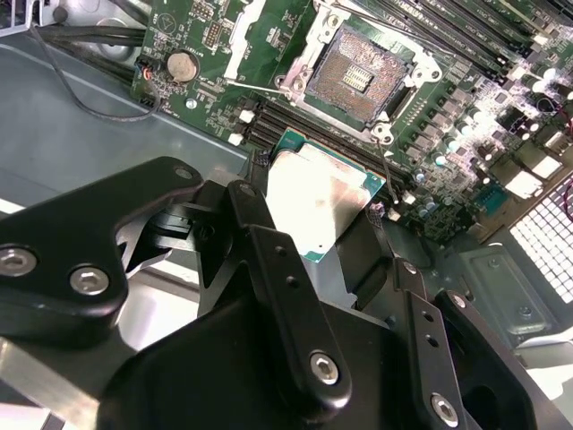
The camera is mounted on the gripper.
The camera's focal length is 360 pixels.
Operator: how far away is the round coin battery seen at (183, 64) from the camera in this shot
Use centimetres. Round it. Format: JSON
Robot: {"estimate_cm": 24}
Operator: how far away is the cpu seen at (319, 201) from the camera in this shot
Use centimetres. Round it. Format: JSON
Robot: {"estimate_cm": 15}
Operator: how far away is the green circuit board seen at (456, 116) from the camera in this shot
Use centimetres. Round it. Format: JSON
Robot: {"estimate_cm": 27}
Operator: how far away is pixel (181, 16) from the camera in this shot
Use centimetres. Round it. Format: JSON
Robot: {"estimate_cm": 23}
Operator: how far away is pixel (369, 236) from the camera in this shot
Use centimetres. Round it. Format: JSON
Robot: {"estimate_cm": 14}
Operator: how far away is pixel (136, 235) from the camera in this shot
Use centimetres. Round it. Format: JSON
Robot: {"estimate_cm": 9}
